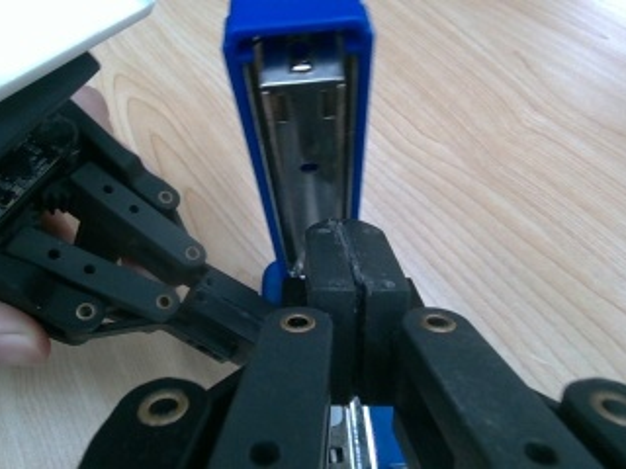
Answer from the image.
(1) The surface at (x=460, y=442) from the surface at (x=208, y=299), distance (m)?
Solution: Just about 0.102 m.
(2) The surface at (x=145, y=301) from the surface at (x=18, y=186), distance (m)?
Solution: Just about 0.048 m.
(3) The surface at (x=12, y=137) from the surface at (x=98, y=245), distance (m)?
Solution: Just about 0.058 m.
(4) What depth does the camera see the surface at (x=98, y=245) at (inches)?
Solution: Depth: 5.8 in.
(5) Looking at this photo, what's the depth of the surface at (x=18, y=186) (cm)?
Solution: 11.7 cm.
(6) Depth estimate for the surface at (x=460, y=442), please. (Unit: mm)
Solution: 51 mm from the camera.
